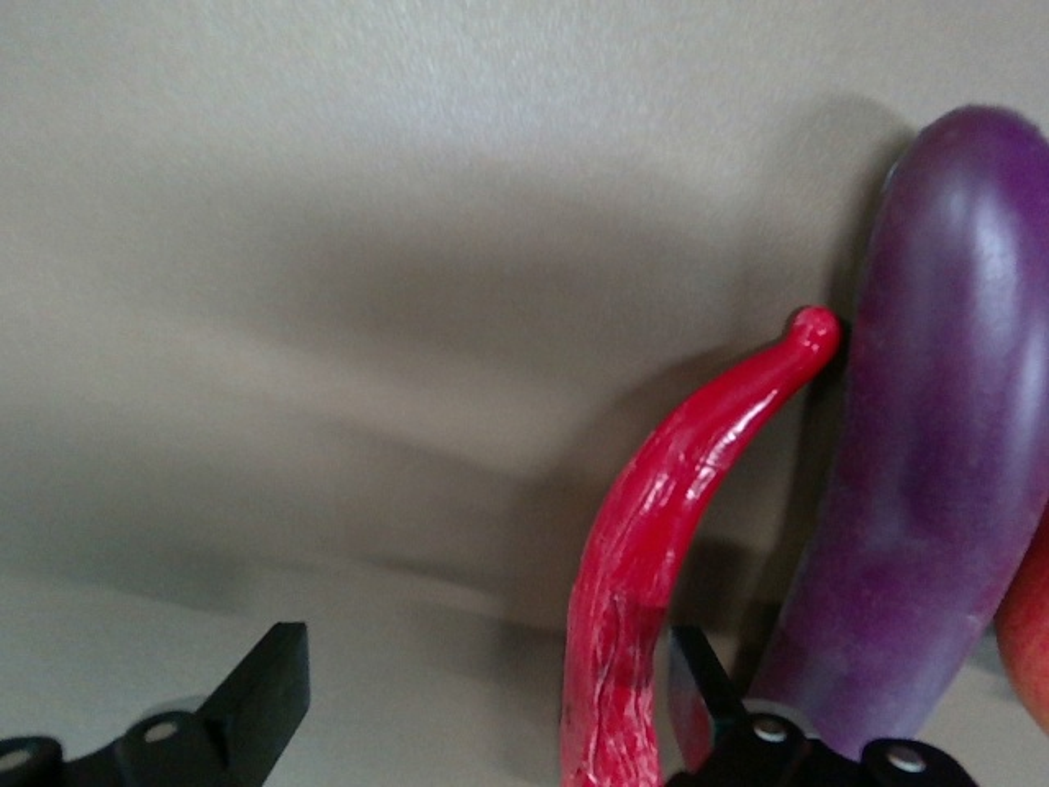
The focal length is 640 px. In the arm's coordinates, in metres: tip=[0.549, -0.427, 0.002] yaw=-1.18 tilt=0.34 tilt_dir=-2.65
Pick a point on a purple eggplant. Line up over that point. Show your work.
Purple eggplant: pixel (933, 458)
Where the gripper would land: (490, 615)
Error right in the image ~ 0.091 m
Error up in the image ~ 0.062 m
Image right, in the arm's axes = (cos(yaw), sin(yaw)) = (cos(-1.18), sin(-1.18)) = (0.381, -0.925)
Image up, in the arm's axes = (-sin(yaw), cos(yaw)) = (0.925, 0.381)
Move = error right * image right + error up * image up = 0.091 * (0.381, -0.925) + 0.062 * (0.925, 0.381) = (0.092, -0.061) m
New position = tip + move = (0.549, -0.427) + (0.092, -0.061) = (0.641, -0.488) m
Length of the move = sqrt(0.092**2 + (-0.061)**2) = 0.110 m
Lined up before moving (within 0.02 m)? 0.110 >= 0.02, so no
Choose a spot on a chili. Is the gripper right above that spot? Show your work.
Chili: pixel (666, 541)
Where the gripper would land: (490, 615)
Error right in the image ~ 0.042 m
Error up in the image ~ 0.034 m
Image right, in the arm's axes = (cos(yaw), sin(yaw)) = (cos(-1.18), sin(-1.18)) = (0.381, -0.925)
Image up, in the arm's axes = (-sin(yaw), cos(yaw)) = (0.925, 0.381)
Move = error right * image right + error up * image up = 0.042 * (0.381, -0.925) + 0.034 * (0.925, 0.381) = (0.047, -0.026) m
New position = tip + move = (0.549, -0.427) + (0.047, -0.026) = (0.596, -0.453) m
Length of the move = sqrt(0.047**2 + (-0.026)**2) = 0.054 m
Lined up (within 0.02 m)? 0.054 >= 0.02, so no
